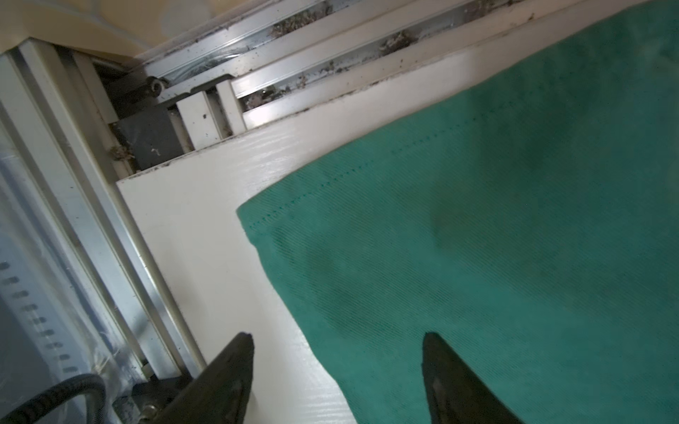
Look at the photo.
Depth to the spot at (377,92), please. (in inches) The depth is 4.7 inches.
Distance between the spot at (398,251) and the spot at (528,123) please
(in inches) Best guess: 3.3 inches.
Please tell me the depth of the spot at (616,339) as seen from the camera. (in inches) Somewhere near 5.0 inches.
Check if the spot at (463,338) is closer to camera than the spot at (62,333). Yes.
